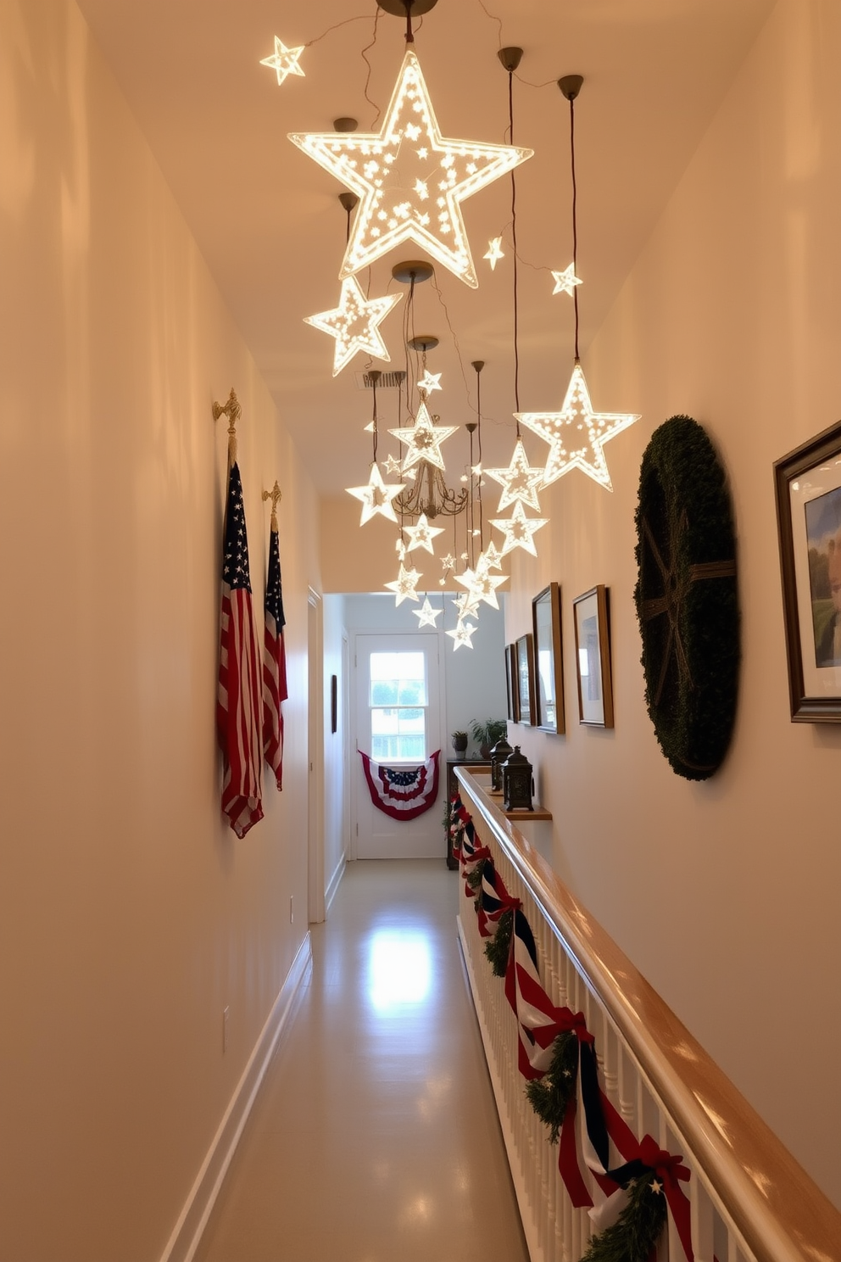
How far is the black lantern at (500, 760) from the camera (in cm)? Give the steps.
Endpoints: (506, 739), (491, 791)
Physical span: about 36.6 cm
Span in the image = sqrt((506 - 491)^2 + (791 - 739)^2) = 54 px
Focal length: about 910 px
Depth = focal length * physical span / span in the image = 910 * 36.6 / 54 = 616.8 cm
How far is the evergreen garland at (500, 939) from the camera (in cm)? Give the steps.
Endpoints: (508, 910), (498, 977)
Physical span: about 19.5 cm
Span in the image = sqrt((508 - 498)^2 + (977 - 910)^2) = 68 px
Depth = focal length * physical span / span in the image = 910 * 19.5 / 68 = 261.0 cm
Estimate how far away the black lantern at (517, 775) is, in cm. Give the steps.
Endpoints: (517, 745), (519, 810)
Physical span: about 37.8 cm
Span in the image = sqrt((519 - 517)^2 + (810 - 745)^2) = 65 px
Depth = focal length * physical span / span in the image = 910 * 37.8 / 65 = 529.2 cm
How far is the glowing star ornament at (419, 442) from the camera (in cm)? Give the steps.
Endpoints: (422, 401), (402, 475)
Physical span: about 22.8 cm
Span in the image = sqrt((422 - 402)^2 + (475 - 401)^2) = 77 px
Depth = focal length * physical span / span in the image = 910 * 22.8 / 77 = 269.5 cm
